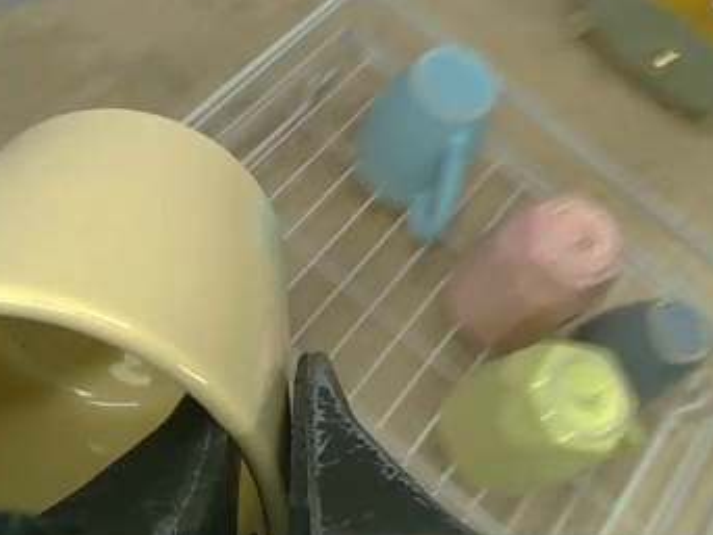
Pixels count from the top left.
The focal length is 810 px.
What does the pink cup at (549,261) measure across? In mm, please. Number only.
74
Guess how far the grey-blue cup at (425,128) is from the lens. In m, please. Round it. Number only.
0.52
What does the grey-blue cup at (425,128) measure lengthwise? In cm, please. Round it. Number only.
12
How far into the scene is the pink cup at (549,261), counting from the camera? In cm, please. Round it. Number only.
48
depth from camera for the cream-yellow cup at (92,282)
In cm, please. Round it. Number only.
11
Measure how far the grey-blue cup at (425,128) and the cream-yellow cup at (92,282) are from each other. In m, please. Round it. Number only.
0.43
